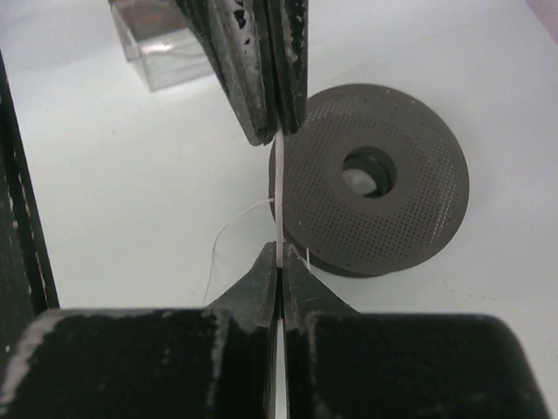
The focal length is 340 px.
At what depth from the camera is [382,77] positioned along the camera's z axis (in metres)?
0.44

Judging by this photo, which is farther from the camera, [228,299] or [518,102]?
[518,102]

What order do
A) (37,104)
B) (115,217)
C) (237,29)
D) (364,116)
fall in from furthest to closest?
(37,104)
(115,217)
(364,116)
(237,29)

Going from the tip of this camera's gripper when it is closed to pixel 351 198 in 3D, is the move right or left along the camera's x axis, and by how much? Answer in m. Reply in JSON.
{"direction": "right", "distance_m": 0.067}

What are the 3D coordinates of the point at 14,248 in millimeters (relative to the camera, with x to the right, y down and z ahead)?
(-291, 40, 365)

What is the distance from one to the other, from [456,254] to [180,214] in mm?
315

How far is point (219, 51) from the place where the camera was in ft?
0.23

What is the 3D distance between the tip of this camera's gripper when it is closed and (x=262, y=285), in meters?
0.05

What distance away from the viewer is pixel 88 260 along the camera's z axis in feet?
1.21

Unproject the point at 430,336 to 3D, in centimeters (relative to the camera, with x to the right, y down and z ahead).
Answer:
(1.4, 1.2, 3.3)

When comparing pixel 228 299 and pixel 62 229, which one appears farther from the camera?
pixel 62 229

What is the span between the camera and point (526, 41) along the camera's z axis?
0.47m

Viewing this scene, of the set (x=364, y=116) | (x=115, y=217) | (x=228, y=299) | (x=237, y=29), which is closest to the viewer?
(x=237, y=29)

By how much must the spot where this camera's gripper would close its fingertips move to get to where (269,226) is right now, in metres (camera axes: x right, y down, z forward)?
(-0.014, 0.000, 0.235)

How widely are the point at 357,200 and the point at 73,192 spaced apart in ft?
1.04

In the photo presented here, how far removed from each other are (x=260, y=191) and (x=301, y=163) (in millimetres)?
79

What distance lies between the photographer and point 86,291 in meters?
0.36

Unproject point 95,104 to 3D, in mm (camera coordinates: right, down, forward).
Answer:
(-232, -133, 418)

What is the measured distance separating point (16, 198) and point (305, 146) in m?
0.33

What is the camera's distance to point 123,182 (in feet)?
1.29

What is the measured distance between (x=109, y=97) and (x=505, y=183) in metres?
0.50

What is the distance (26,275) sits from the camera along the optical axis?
358mm

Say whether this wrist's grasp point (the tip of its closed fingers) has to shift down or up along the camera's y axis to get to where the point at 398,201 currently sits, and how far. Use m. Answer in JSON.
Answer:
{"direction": "up", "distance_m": 0.027}

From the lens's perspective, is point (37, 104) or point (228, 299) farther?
point (37, 104)

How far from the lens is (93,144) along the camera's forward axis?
40.4 cm

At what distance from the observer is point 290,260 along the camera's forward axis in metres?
0.12

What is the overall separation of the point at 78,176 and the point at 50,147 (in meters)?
0.05
